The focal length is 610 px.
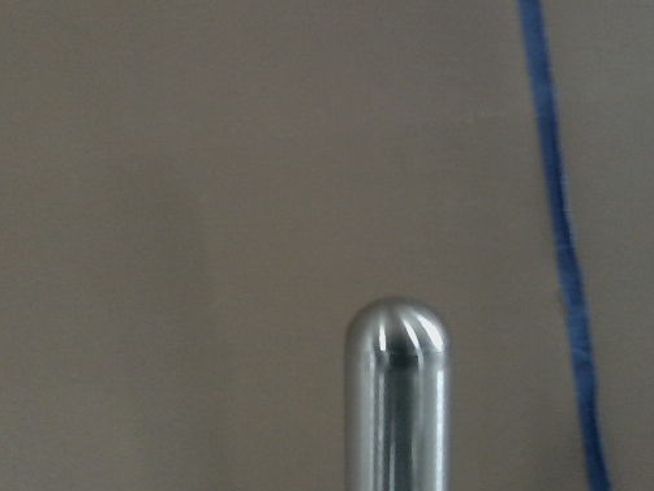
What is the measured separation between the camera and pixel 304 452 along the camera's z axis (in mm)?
232

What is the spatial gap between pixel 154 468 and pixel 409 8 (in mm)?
197

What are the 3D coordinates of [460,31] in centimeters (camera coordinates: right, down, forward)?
(5.1, -8.1, 22.7)

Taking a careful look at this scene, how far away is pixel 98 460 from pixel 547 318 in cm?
17.9

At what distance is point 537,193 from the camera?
0.23 metres

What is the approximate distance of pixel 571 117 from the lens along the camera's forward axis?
0.23m

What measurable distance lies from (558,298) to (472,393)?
0.05m

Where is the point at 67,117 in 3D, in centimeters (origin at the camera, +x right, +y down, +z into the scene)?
(-9.3, -4.6, 22.1)

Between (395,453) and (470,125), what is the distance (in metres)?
0.13

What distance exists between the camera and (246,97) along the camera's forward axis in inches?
8.81

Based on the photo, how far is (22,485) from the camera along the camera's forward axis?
0.750ft

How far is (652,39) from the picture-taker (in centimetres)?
23.2

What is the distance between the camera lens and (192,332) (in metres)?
0.23

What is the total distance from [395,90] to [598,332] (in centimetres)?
12.5

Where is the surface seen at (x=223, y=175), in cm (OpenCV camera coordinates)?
(-3.8, -2.6, 22.5)

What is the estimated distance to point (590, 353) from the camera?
23.7 cm

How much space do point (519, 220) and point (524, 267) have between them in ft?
0.06

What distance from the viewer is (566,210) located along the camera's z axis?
0.23 m
